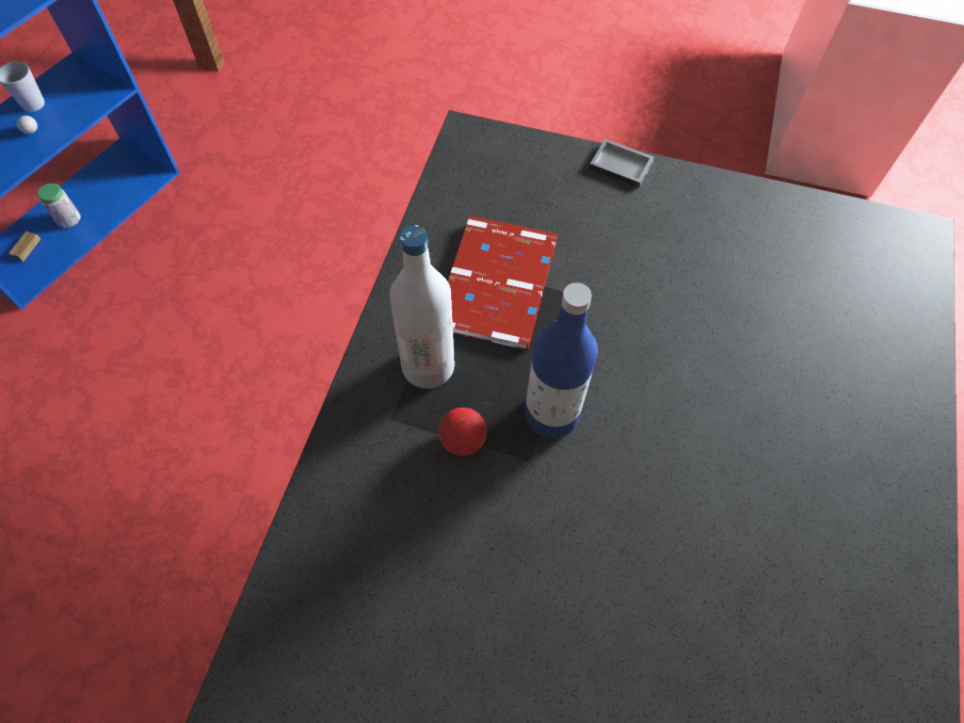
The offset in depth of pixel (x=546, y=276) relative to the bottle near (x=561, y=367) is 0.283 m.
The Euclidean distance from the bottle near (x=561, y=367) to the book near (x=499, y=281) measures 0.312 m.
Looking through the camera, the book near (x=499, y=281) is about 1.158 m away.
The z-distance from the camera to the tray near (x=621, y=163) is 1.293 m.
From the camera's viewpoint, the closer of pixel (x=192, y=423) and pixel (x=422, y=272) is pixel (x=422, y=272).
Of the pair pixel (x=453, y=280) and pixel (x=123, y=557), the one farther out is pixel (x=123, y=557).
